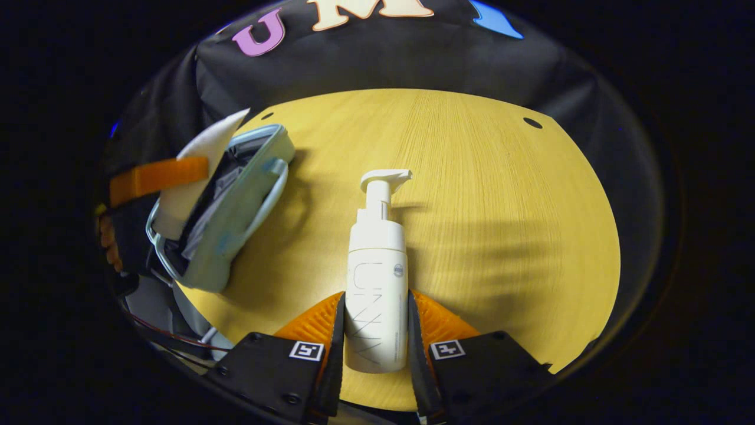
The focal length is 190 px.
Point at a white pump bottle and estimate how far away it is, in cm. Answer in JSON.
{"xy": [377, 283], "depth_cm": 11.6}
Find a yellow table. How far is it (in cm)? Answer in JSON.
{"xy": [501, 177], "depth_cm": 24.3}
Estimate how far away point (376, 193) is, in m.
0.159
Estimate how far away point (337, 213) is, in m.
0.249
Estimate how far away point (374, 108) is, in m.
0.418
